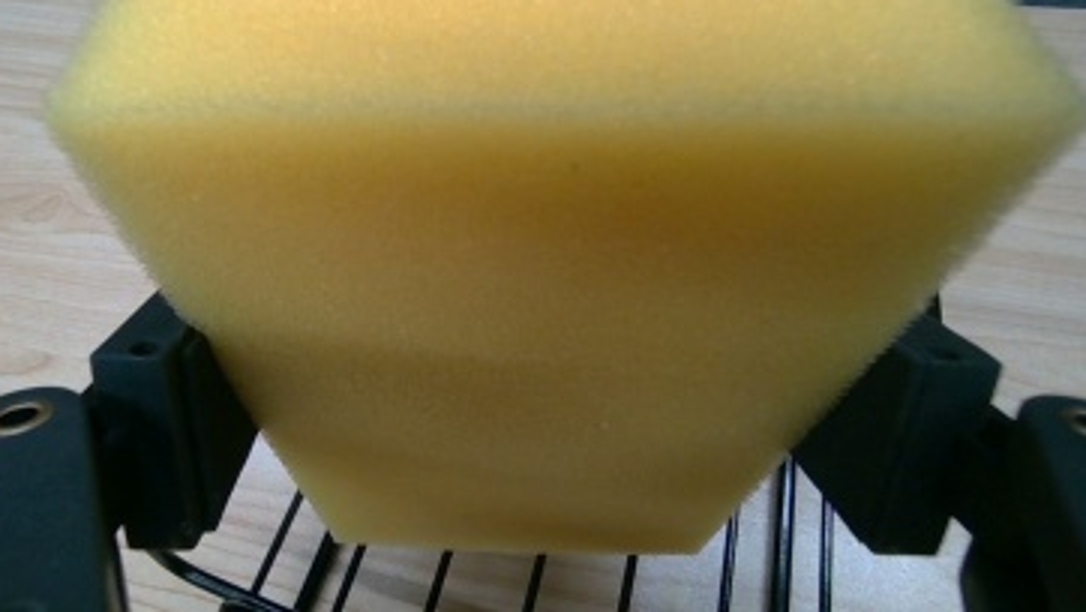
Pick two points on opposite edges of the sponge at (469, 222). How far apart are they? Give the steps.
Physical size ≈ 5.9 cm
Edge pixels: (118, 222), (991, 222)
Size in the image = 991 − 118 = 873 px
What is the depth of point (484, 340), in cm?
5.6
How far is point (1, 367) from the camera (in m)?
0.21
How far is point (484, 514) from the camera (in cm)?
9.4
